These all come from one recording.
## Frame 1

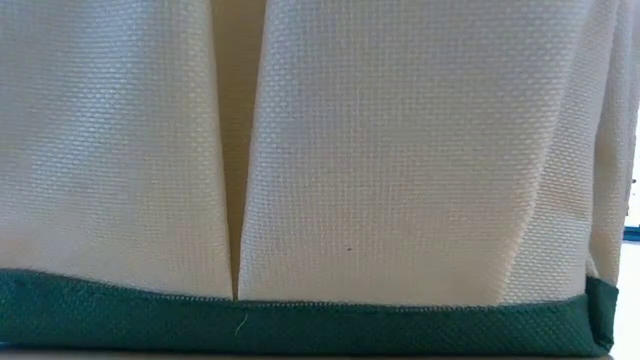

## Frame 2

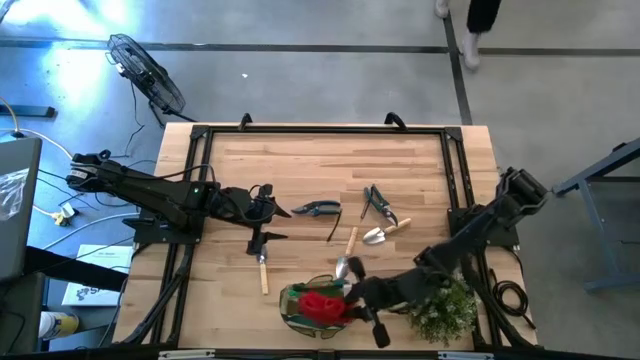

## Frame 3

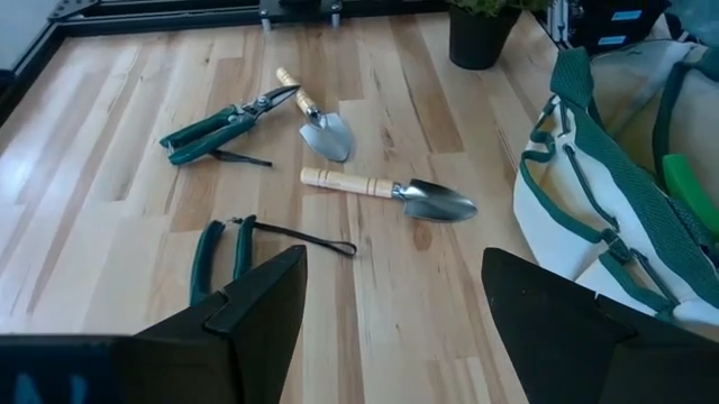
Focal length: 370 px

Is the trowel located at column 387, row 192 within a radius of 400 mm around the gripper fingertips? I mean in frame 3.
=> yes
